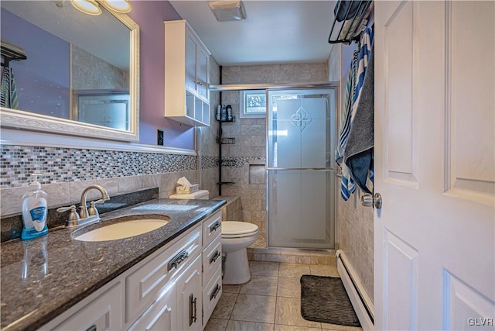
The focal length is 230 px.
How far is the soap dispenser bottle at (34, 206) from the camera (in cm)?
87.6
